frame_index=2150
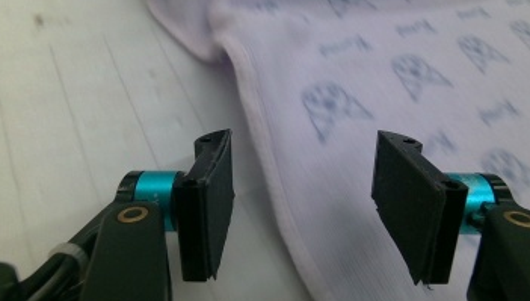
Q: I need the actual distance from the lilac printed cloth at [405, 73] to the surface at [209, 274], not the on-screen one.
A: 5.4in.
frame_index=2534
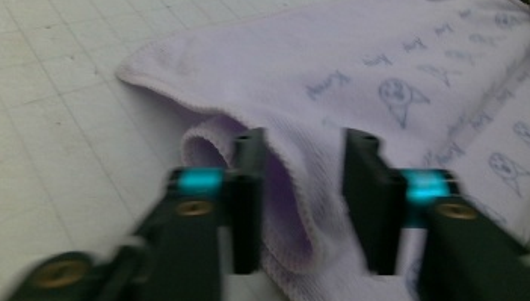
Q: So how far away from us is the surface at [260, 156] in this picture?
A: 3.2in.
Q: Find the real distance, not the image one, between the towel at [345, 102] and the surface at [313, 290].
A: 3.5in.
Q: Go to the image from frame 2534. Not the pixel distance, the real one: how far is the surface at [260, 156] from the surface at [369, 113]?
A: 3.8in.
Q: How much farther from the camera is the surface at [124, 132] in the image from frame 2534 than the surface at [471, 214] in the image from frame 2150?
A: 2.7in.
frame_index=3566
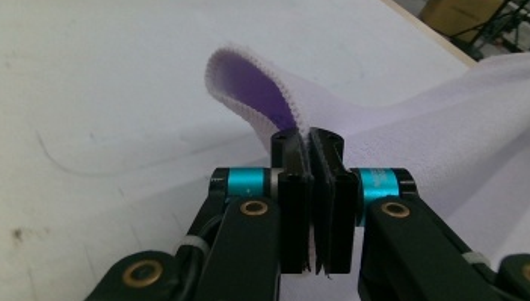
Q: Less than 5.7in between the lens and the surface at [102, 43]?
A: No.
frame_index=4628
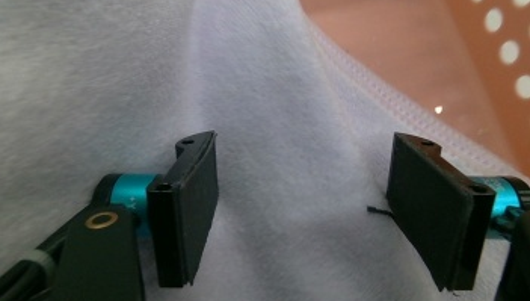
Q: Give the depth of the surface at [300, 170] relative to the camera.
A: 4.2in.
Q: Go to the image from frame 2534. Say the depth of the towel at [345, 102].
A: 6.2in.
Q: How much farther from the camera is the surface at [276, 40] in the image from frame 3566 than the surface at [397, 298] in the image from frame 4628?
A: 8.3in.
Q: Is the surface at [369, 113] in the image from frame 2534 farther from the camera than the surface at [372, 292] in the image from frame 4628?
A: Yes.
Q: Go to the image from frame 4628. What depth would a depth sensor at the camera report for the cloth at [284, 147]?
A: 4.3in.
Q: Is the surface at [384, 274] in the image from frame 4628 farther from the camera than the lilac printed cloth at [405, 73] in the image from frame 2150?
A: No.
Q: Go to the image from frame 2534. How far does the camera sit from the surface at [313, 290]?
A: 3.9in.
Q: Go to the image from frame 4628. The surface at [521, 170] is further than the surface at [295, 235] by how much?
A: 1.4in.
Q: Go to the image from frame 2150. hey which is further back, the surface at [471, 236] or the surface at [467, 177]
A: The surface at [471, 236].
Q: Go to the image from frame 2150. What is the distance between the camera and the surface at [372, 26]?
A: 6.9in.
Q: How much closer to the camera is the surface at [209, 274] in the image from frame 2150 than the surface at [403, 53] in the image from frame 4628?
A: 3.2in.
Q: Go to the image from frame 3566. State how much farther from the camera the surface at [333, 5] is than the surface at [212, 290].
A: 14.4in.
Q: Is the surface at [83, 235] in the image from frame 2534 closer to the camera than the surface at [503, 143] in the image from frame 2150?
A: Yes.
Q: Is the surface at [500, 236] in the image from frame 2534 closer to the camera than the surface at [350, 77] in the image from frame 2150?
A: Yes.
